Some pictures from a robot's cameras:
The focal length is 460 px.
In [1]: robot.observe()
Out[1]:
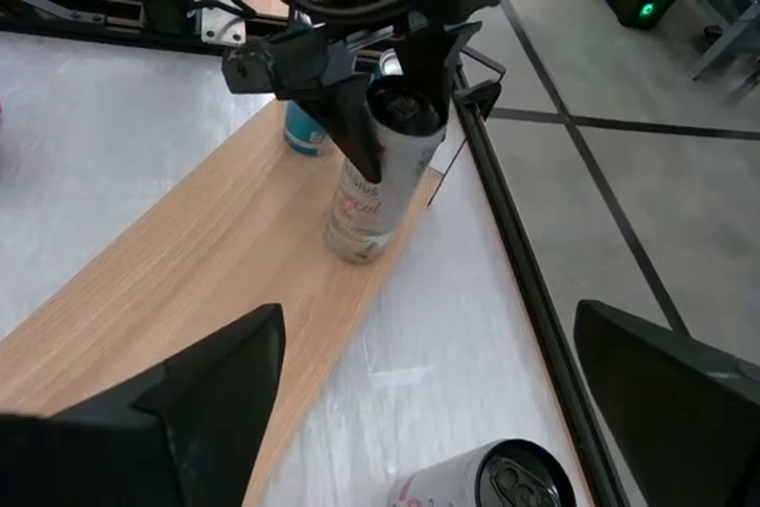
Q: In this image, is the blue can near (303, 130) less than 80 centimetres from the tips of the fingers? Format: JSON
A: {"estimate": true}
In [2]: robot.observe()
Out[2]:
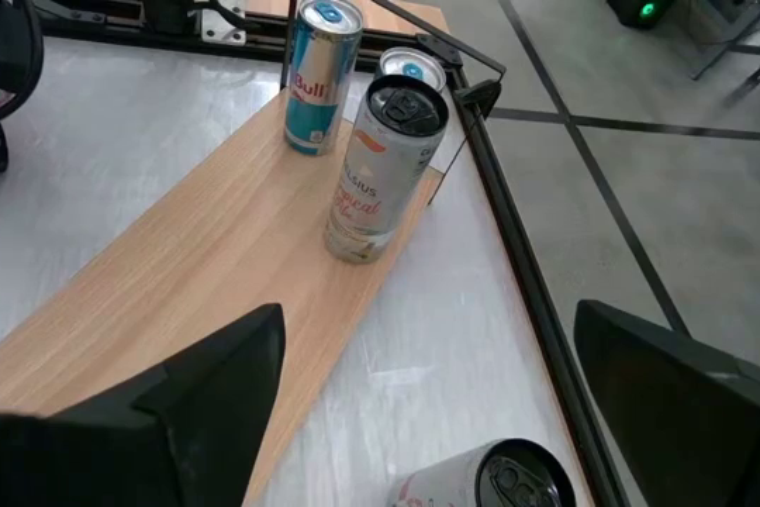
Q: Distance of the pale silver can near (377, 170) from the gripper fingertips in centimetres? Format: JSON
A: {"estimate_cm": 20.5}
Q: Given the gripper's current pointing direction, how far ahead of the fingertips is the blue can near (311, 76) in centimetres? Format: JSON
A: {"estimate_cm": 29.3}
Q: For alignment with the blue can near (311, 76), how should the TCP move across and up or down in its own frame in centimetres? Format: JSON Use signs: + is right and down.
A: {"right_cm": -6.7, "down_cm": -6.0}
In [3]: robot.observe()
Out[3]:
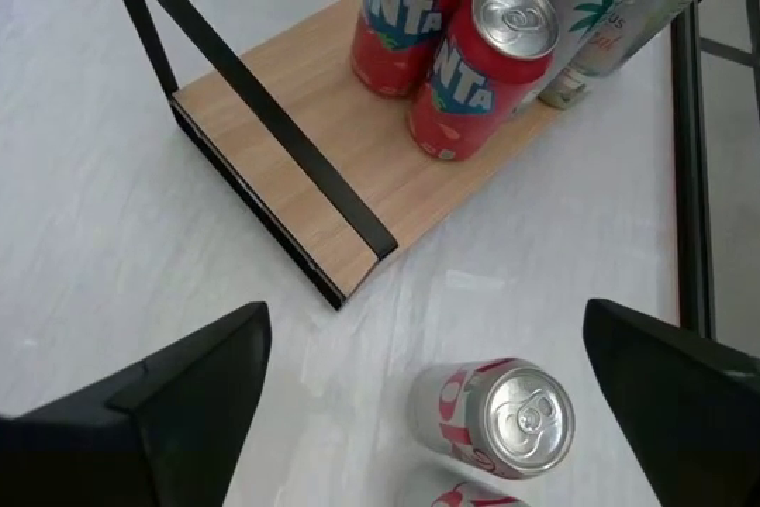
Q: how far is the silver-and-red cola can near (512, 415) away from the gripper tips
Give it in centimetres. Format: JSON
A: {"estimate_cm": 16.4}
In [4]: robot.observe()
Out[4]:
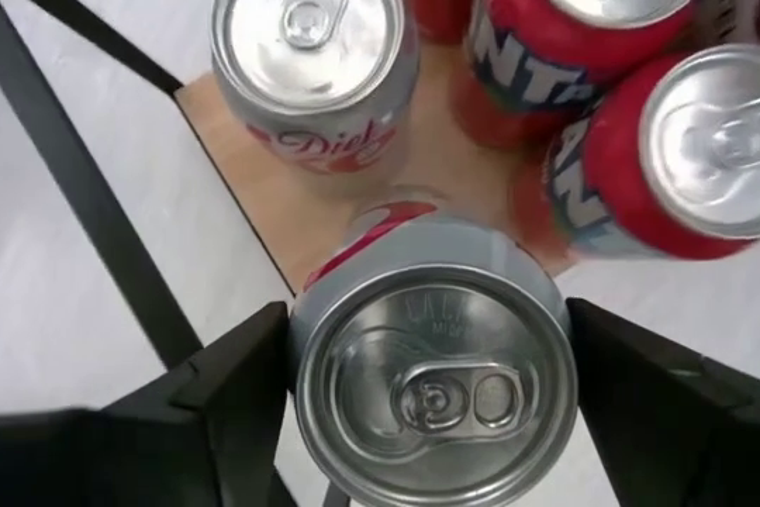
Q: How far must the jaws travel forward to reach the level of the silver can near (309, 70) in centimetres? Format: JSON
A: {"estimate_cm": 4.7}
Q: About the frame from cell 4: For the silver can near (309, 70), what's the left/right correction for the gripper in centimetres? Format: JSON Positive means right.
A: {"right_cm": -3.2}
